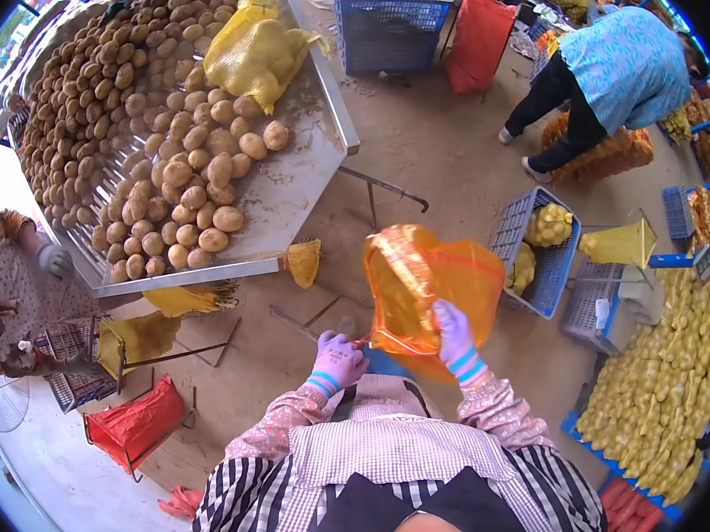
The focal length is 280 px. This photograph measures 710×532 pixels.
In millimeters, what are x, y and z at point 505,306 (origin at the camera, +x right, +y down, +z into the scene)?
(786, 209, 1262)

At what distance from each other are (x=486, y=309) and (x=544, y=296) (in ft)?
2.335

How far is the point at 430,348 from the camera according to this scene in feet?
1.449

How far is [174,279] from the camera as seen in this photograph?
1.524 ft

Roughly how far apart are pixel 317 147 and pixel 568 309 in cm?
164.0

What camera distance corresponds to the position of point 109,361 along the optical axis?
699 millimetres

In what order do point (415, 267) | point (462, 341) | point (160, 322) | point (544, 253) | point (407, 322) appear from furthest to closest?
point (544, 253)
point (160, 322)
point (407, 322)
point (415, 267)
point (462, 341)

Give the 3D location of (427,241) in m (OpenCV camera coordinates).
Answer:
(0.162, -0.054, 0.592)

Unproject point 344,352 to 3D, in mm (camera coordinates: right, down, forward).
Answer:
(-20, 171, 521)

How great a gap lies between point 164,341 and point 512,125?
1899 mm

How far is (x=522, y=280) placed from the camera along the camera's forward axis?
3.452 feet

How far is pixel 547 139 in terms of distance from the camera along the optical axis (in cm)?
113.6

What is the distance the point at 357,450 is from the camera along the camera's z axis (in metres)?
0.241

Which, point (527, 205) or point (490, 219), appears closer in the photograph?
point (527, 205)

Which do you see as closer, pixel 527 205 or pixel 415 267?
pixel 415 267

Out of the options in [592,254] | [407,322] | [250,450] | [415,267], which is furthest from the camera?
[592,254]

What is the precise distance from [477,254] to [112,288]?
924mm

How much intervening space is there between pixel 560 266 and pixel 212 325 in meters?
1.769

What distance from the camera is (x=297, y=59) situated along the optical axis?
1.543ft

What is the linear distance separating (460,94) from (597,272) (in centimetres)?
127.5

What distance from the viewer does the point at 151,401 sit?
3.158 ft

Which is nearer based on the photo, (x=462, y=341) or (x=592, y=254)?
(x=462, y=341)

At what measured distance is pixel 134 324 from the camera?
698 millimetres
